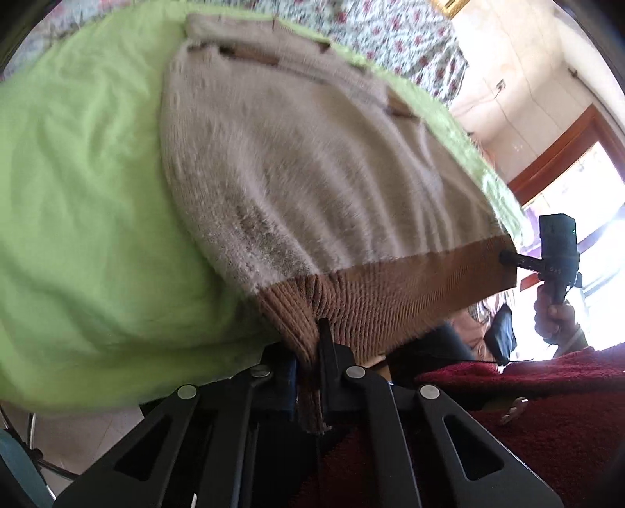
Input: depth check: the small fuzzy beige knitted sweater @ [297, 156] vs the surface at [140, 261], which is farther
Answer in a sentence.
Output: My answer is the small fuzzy beige knitted sweater @ [297, 156].
